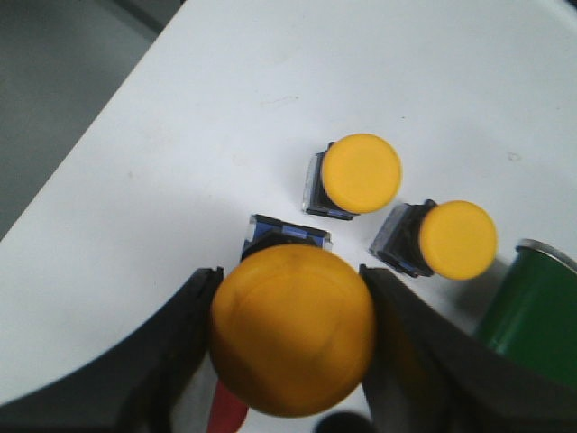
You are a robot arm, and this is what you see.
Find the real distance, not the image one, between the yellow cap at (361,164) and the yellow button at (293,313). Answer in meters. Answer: approx. 0.115 meters
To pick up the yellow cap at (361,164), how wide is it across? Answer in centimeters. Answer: approx. 3.6 centimeters
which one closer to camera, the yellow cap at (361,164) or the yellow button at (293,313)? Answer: the yellow button
